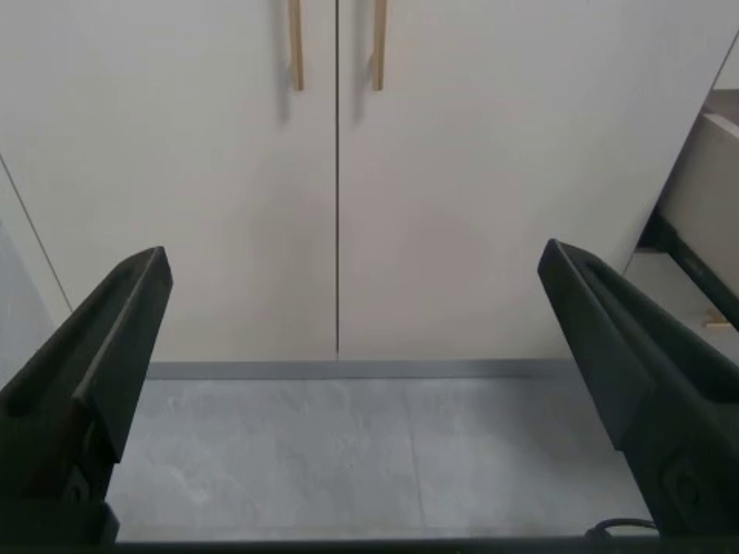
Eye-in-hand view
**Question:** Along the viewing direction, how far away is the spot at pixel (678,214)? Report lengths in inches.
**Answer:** About 26 inches.

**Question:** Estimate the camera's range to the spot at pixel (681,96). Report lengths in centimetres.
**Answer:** 59 centimetres, roughly.

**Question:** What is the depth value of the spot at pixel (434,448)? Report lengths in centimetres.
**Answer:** That's 85 centimetres.

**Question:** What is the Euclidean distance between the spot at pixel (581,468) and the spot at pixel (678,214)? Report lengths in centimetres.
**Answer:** That's roughly 43 centimetres.

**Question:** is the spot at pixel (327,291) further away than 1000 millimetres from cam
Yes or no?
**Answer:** No.

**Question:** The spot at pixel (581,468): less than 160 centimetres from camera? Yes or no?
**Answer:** Yes.

